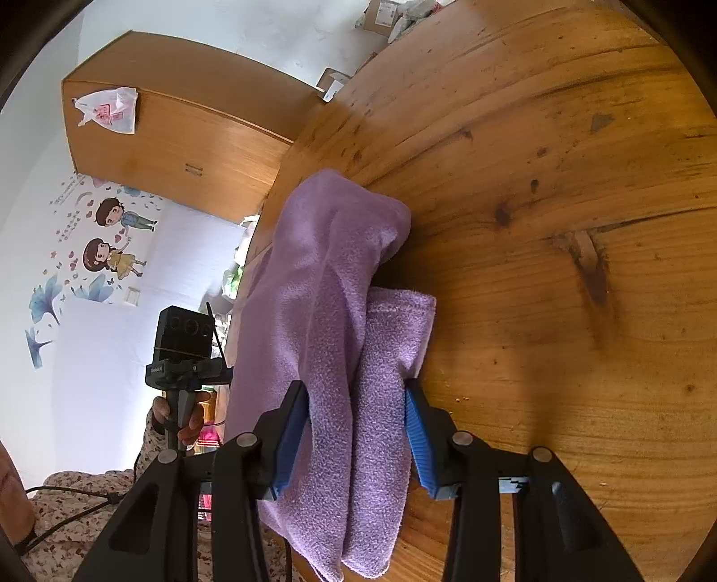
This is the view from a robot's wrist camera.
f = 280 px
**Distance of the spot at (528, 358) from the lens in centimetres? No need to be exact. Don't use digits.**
nine centimetres

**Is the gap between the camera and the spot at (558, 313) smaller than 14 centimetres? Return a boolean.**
true

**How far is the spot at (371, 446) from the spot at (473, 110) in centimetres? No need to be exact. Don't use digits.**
twenty-one centimetres

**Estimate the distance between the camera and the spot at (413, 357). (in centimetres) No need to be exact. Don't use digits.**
twelve centimetres

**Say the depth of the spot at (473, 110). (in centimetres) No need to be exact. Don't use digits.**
thirteen centimetres

